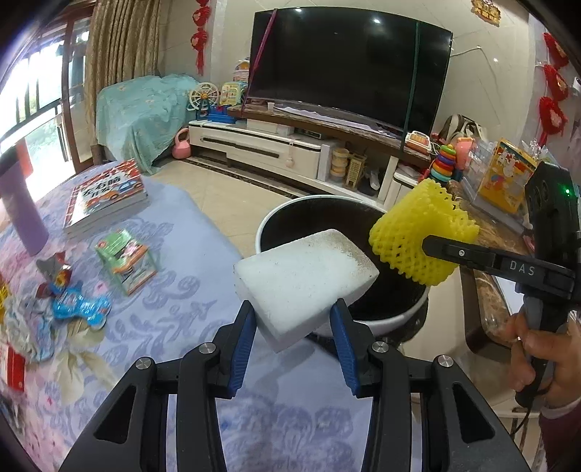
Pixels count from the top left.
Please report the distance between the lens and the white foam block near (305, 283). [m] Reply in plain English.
The z-distance from the camera to the white foam block near (305, 283) is 0.122 m.
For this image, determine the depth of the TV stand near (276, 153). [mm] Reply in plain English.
Relative to the camera, the TV stand near (276, 153) sits at a depth of 1291 mm.
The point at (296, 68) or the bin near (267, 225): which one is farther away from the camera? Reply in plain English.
Of the pair the point at (296, 68) and the bin near (267, 225), the one farther out is the point at (296, 68).
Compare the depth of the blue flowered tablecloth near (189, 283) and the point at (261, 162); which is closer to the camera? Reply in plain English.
In the comparison between the blue flowered tablecloth near (189, 283) and the point at (261, 162), the closer to the camera is the blue flowered tablecloth near (189, 283).
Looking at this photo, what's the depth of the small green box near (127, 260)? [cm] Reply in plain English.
The z-distance from the camera to the small green box near (127, 260) is 19.0 cm.
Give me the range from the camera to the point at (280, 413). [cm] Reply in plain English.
The camera sees the point at (280, 413) at a depth of 14.2 cm.
